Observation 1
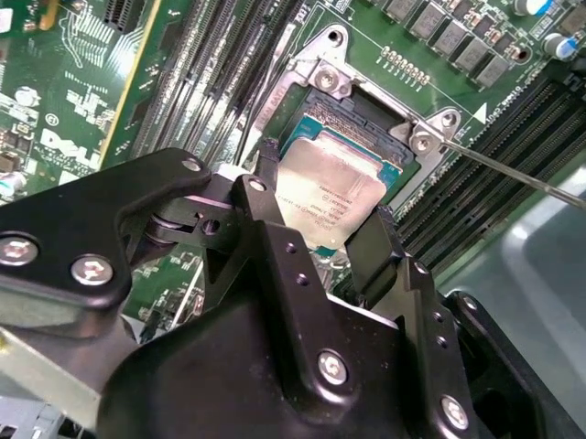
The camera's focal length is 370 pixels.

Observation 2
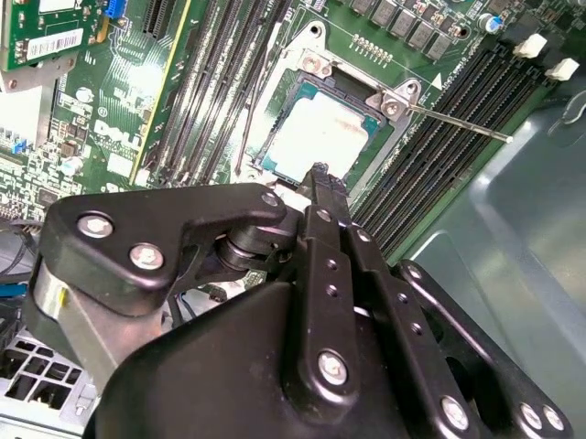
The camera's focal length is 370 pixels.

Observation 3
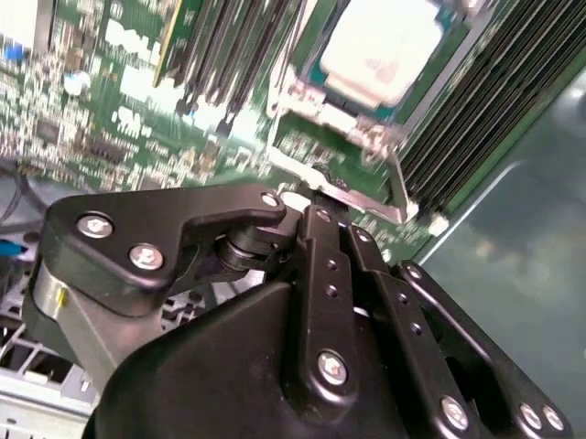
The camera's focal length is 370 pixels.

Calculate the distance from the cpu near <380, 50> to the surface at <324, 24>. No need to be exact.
The distance of the cpu near <380, 50> from the surface at <324, 24> is about 3 cm.
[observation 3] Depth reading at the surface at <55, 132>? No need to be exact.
By my estimate, the surface at <55, 132> is 19 cm from the camera.
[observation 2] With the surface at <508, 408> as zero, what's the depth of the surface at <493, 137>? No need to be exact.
How much farther the surface at <493, 137> is than the surface at <508, 408> from the camera: 11 cm.
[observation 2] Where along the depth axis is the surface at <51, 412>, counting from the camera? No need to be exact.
Seen from the camera, the surface at <51, 412> lies at a depth of 22 cm.
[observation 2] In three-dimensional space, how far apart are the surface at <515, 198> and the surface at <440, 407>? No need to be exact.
The vector from the surface at <515, 198> to the surface at <440, 407> has a length of 15 cm.
